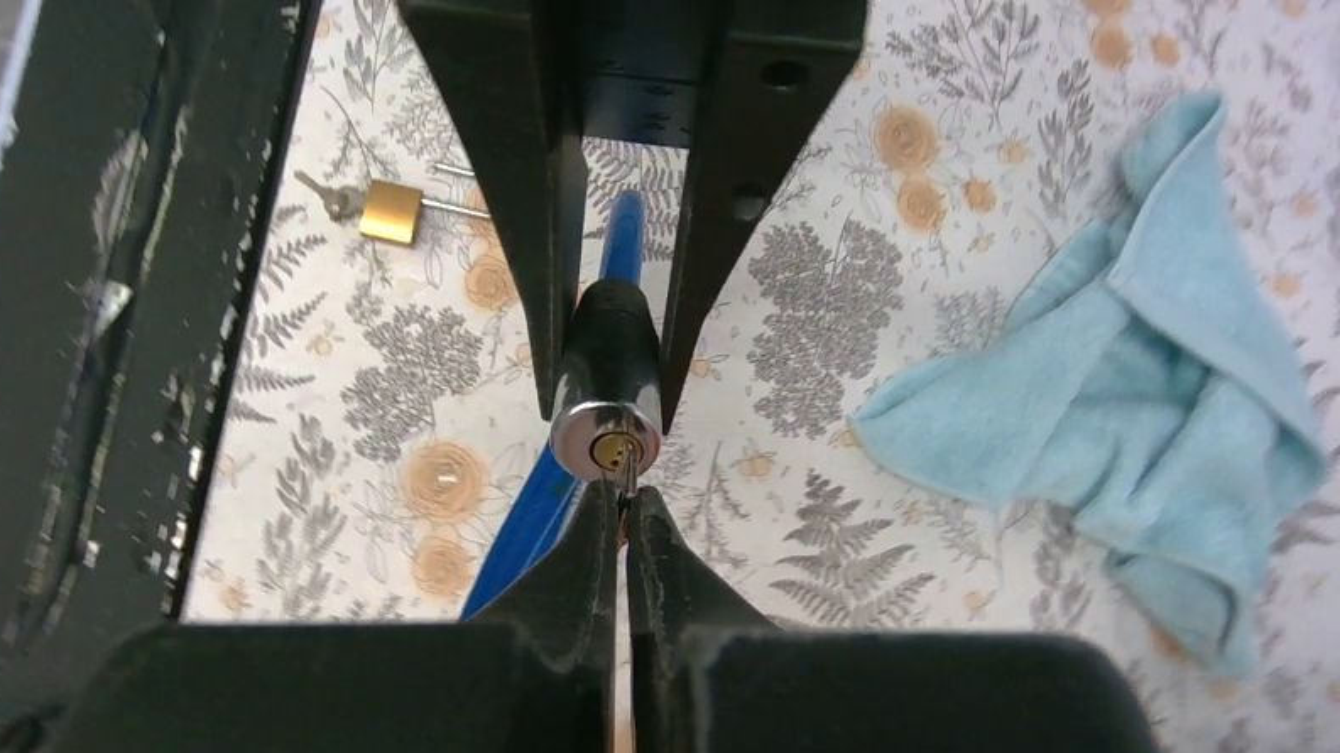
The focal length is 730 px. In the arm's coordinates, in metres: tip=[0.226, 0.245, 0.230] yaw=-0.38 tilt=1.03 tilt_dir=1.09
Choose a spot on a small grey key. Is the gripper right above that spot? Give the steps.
Small grey key: at (342, 198)
Going straight down, the gripper lands at: (562, 514)
Error right in the picture ~ -0.113 m
Error up in the picture ~ 0.158 m
Picture right, in the arm's axes = (cos(yaw), sin(yaw)) = (cos(-0.38), sin(-0.38)) = (0.929, -0.371)
Picture up, in the arm's axes = (-sin(yaw), cos(yaw)) = (0.371, 0.929)
Move = error right * picture right + error up * picture up = -0.113 * (0.929, -0.371) + 0.158 * (0.371, 0.929) = (-0.046, 0.189) m
Goal = tip + move = (0.226, 0.245) + (-0.046, 0.189) = (0.180, 0.434) m
Length of the move = sqrt((-0.046)**2 + 0.189**2) = 0.195 m
Lined up (within 0.02 m)? 0.195 >= 0.02, so no
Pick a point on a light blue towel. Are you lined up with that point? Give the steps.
Light blue towel: at (1127, 414)
Going straight down, the gripper lands at: (562, 514)
Error right in the picture ~ 0.294 m
Error up in the picture ~ 0.049 m
Picture right, in the arm's axes = (cos(yaw), sin(yaw)) = (cos(-0.38), sin(-0.38)) = (0.929, -0.371)
Picture up, in the arm's axes = (-sin(yaw), cos(yaw)) = (0.371, 0.929)
Move = error right * picture right + error up * picture up = 0.294 * (0.929, -0.371) + 0.049 * (0.371, 0.929) = (0.291, -0.064) m
Goal = tip + move = (0.226, 0.245) + (0.291, -0.064) = (0.517, 0.181) m
Length of the move = sqrt(0.291**2 + (-0.064)**2) = 0.298 m
Lined up (within 0.02 m)? 0.298 >= 0.02, so no
